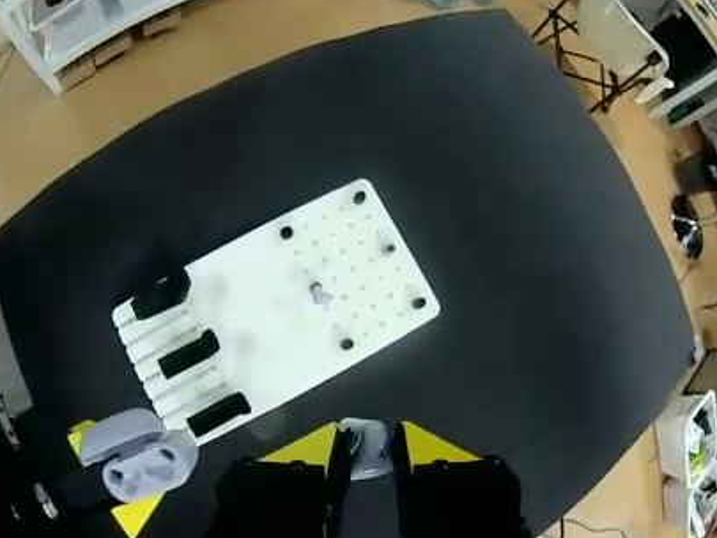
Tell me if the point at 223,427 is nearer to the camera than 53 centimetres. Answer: Yes.
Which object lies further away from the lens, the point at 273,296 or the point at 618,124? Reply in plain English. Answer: For the point at 273,296 versus the point at 618,124, the deeper object is the point at 618,124.
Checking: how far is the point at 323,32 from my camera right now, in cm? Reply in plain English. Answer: The point at 323,32 sits 130.2 centimetres from the camera.
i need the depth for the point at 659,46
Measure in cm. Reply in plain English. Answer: The point at 659,46 has a depth from the camera of 75.7 centimetres.
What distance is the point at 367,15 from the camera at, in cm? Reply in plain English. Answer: The depth at the point at 367,15 is 135.2 centimetres.
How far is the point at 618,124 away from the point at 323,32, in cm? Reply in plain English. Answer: The distance from the point at 618,124 to the point at 323,32 is 144.7 centimetres.
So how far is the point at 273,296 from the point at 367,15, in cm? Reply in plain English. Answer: Taking depth into account, the point at 273,296 and the point at 367,15 are 151.7 centimetres apart.
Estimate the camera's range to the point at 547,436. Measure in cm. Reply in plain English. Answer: From the viewpoint of this photo, the point at 547,436 is 36.4 centimetres away.
